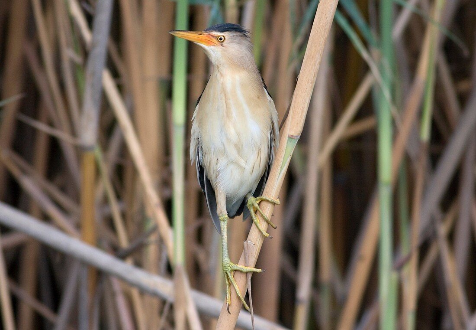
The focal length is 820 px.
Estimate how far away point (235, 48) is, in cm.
83.1
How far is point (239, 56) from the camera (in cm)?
83.4
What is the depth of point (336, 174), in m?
1.28
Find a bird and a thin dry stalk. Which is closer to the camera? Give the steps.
Bird: at (231, 137), depth ≈ 84.5 cm
Thin dry stalk: at (373, 213), depth ≈ 100.2 cm
Depths: 84.5 < 100.2
Closer to the camera: bird
